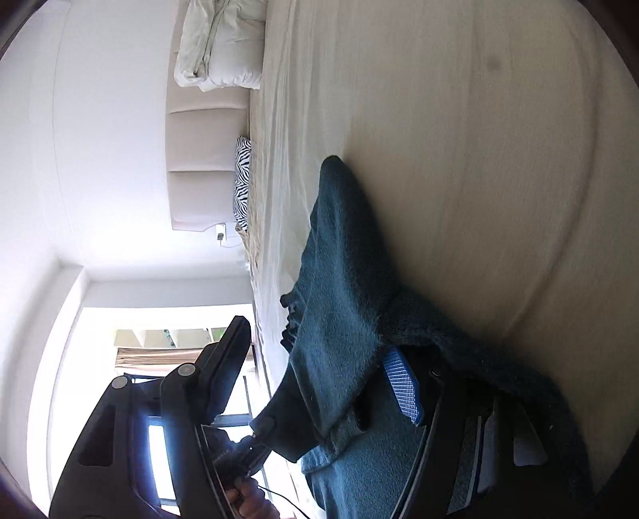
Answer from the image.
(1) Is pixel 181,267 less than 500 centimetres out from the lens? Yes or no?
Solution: Yes.
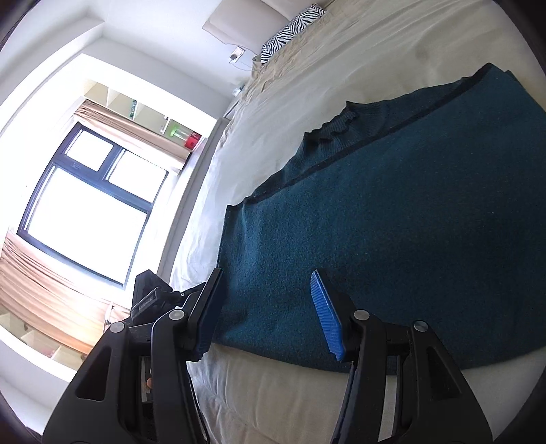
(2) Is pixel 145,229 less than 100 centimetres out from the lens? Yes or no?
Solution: No.
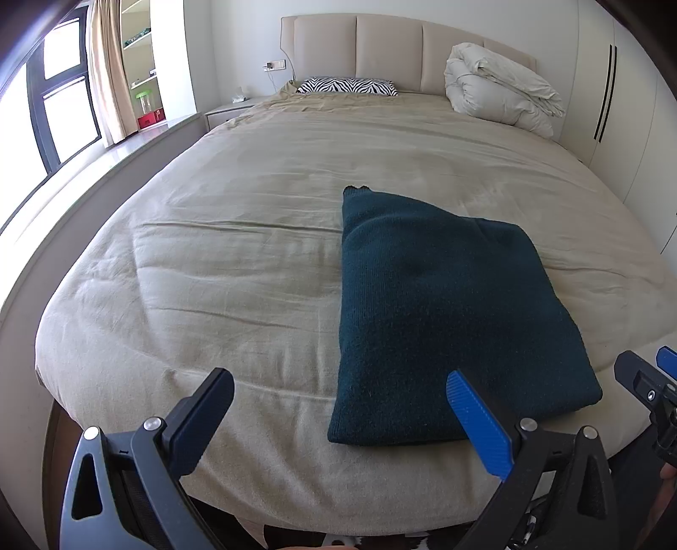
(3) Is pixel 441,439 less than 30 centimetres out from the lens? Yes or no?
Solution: Yes.
